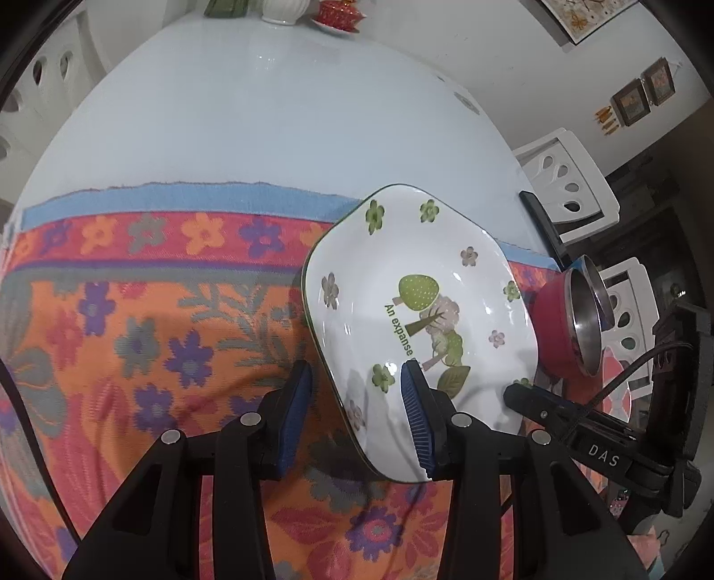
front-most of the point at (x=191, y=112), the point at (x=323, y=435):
the point at (x=323, y=435)
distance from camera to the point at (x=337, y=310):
12.8 cm
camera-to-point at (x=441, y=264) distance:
18.0 cm
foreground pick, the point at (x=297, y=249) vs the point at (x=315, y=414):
the point at (x=315, y=414)
